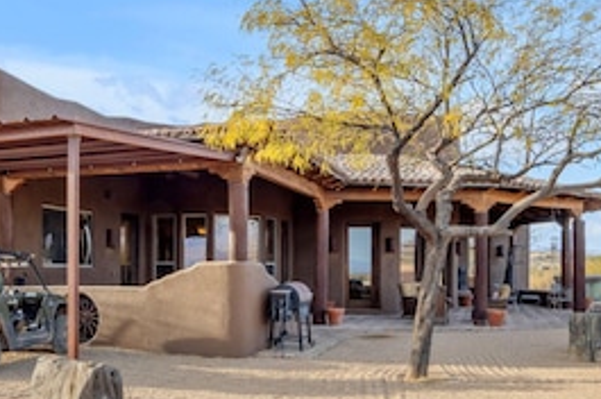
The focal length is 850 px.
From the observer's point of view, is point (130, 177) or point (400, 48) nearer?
point (400, 48)

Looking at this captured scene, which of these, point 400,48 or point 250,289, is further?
point 250,289

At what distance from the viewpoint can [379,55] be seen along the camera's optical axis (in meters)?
8.82

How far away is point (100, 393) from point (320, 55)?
428cm

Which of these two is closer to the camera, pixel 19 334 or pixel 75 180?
pixel 75 180

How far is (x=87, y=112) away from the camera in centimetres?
1564

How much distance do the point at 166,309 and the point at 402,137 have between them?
14.5 ft

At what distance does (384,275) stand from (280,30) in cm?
1195

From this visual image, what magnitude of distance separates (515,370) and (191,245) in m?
8.63

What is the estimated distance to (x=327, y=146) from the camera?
32.3 ft

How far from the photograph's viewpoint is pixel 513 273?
25.1m

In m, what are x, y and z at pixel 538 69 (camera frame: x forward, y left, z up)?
(9.41, -2.46, 1.34)

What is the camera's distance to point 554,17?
945cm

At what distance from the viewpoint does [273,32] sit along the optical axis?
9.00 meters

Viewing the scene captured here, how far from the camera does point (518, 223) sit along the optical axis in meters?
24.1

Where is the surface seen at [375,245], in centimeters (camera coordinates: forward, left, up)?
(2022, -172, -111)

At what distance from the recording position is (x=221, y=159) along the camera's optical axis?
1132 centimetres

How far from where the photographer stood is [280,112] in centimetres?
952

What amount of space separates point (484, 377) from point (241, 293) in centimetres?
342

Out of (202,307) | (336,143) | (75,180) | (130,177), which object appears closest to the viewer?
(75,180)

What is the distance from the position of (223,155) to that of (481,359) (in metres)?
4.41

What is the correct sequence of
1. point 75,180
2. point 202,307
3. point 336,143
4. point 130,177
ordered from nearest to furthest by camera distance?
point 75,180 < point 336,143 < point 202,307 < point 130,177

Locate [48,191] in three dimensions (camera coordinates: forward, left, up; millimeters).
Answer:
(14415, 4362, 145)
